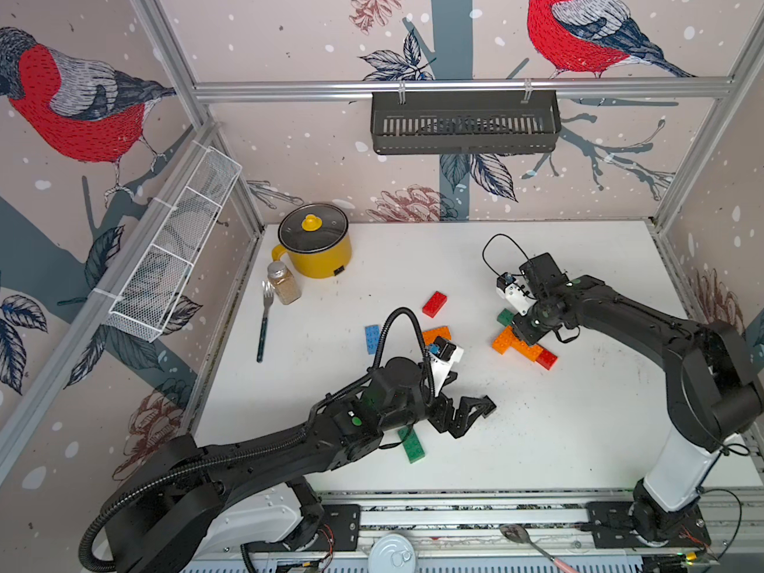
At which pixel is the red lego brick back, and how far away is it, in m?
(435, 303), 1.034 m
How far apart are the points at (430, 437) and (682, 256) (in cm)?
85.1
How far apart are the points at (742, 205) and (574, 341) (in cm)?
51.9
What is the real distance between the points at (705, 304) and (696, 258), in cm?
12.4
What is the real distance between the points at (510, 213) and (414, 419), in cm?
73.7
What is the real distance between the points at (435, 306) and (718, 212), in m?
0.71
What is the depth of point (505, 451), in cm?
83.1
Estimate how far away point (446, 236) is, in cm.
125.3
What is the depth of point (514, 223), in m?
1.26
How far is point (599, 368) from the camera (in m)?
0.95
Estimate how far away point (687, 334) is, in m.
0.52
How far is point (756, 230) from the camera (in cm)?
87.8
